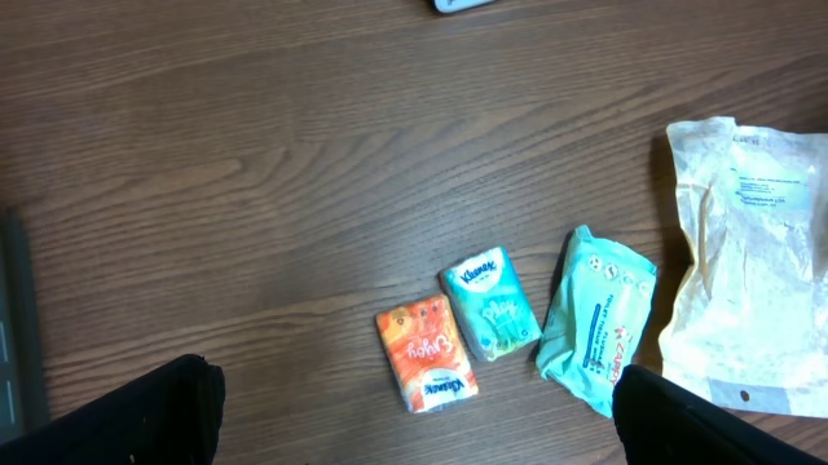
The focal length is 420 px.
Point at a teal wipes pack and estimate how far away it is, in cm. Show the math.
Position in the image: (602, 301)
Edges: (569, 391), (620, 244)
Size in pixels = √((620 − 569)² + (391 − 244)²) = 156 px
Actual size ≈ 11.9 cm
Depth = focal length × actual size / size in pixels = 420 × 11.9 / 156 = 32.0 cm
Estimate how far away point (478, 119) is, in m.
0.354
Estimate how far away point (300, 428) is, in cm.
30.5
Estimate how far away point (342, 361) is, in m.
0.314
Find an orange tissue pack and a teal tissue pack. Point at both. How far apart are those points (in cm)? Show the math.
Orange tissue pack: pixel (418, 328), depth ≈ 29.3 cm
Teal tissue pack: pixel (481, 283), depth ≈ 30.3 cm
Offset in the image plane ≈ 5.5 cm
Depth offset = 30.3 − 29.3 = 1.0 cm
Distance = √(offset in the image plane² + depth offset²) = √(5.5² + 1.0²) = 5.6 cm
